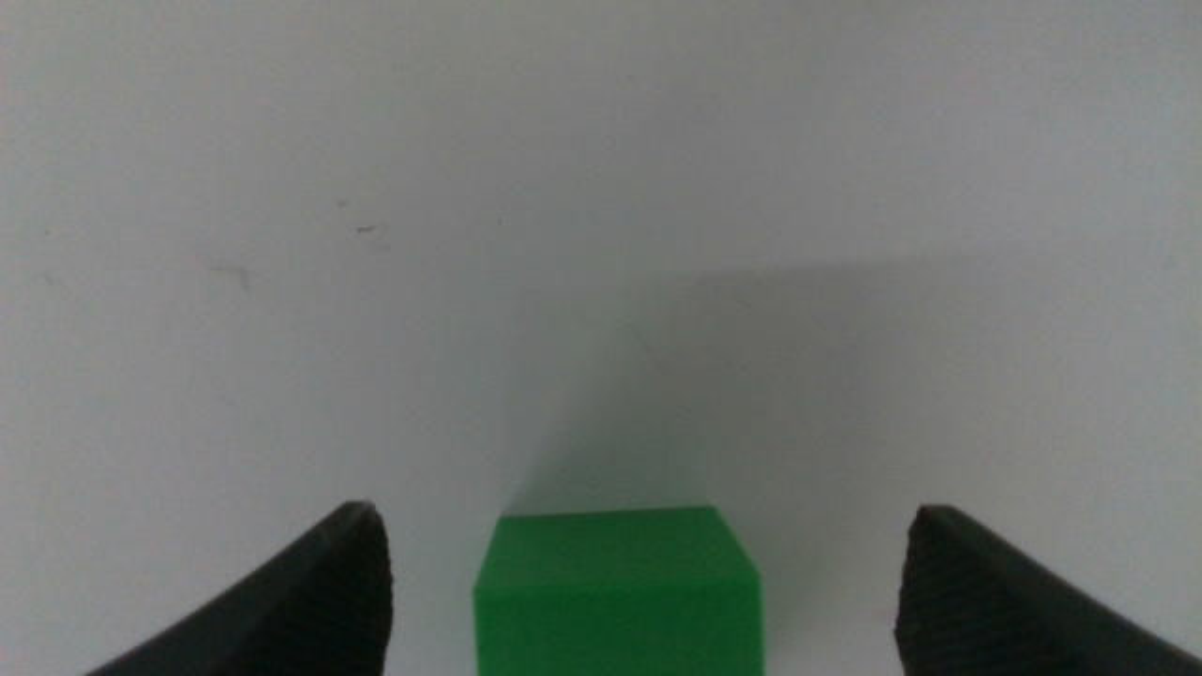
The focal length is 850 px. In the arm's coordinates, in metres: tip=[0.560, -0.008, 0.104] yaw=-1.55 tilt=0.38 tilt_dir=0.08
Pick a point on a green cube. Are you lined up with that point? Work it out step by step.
Green cube: at (615, 590)
Spot straight below the gripper: (639, 485)
Offset right in the picture: about -0.005 m
Offset up in the picture: about -0.014 m
Picture right, in the arm's axes = (cos(yaw), sin(yaw)) = (cos(-1.55), sin(-1.55)) = (0.021, -1.000)
Picture up, in the arm's axes = (-sin(yaw), cos(yaw)) = (1.000, 0.021)
Move = offset right * picture right + offset up * picture up = -0.005 * (0.021, -1.000) + (-0.014) * (1.000, 0.021) = (-0.014, 0.005) m
Goal = tip + move = (0.560, -0.008) + (-0.014, 0.005) = (0.546, -0.003) m
Length of the move = sqrt((-0.014)^2 + 0.005^2) = 0.015 m
Lined up (within 0.02 m)? 0.015 < 0.02, so yes
